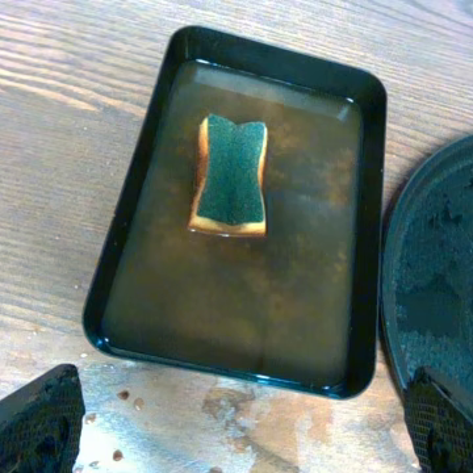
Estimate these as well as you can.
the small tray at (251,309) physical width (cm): 18.8
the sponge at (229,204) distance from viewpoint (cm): 30.4
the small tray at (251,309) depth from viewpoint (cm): 30.9
